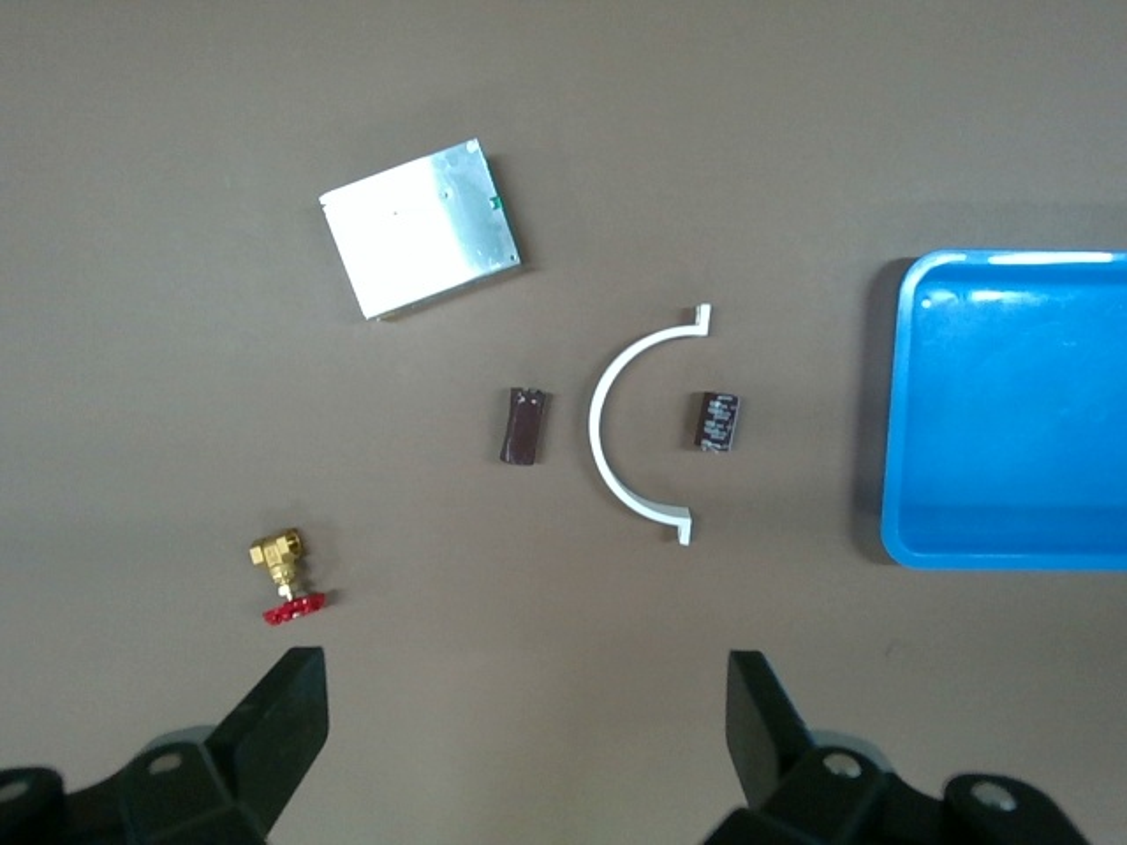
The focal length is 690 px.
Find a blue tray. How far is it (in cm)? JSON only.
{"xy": [1008, 418], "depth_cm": 58.4}
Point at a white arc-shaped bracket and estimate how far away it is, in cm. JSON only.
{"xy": [671, 514], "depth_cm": 57.1}
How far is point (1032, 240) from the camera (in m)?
0.566
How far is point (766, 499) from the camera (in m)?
0.595
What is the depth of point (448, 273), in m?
0.529
